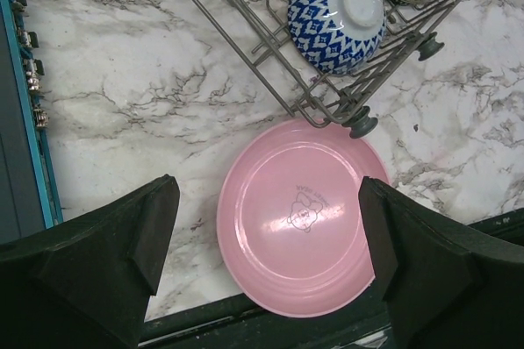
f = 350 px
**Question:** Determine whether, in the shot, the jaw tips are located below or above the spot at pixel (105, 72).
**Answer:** below

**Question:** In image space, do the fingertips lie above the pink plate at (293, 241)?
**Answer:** yes

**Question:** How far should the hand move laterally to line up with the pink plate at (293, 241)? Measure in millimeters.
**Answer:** right: 17mm

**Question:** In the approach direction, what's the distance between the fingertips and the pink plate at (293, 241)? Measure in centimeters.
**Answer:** 7.3cm

